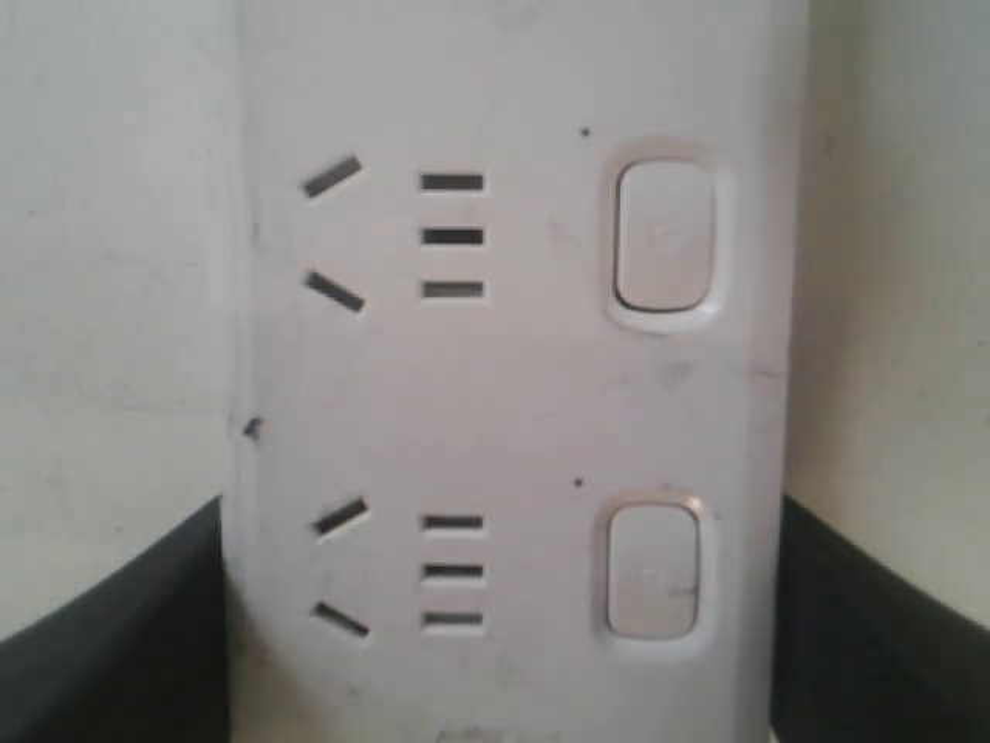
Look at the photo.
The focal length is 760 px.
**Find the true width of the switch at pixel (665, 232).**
Probably around 1.0 centimeters.

